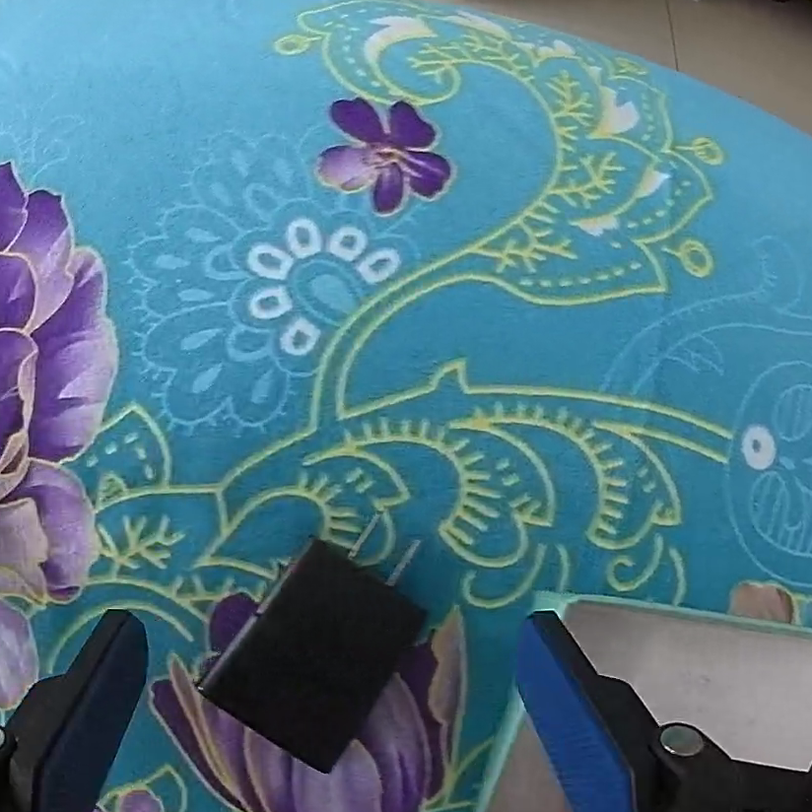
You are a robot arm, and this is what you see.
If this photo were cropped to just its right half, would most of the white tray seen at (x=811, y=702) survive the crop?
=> Yes.
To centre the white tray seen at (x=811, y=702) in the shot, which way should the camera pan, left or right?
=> Right.
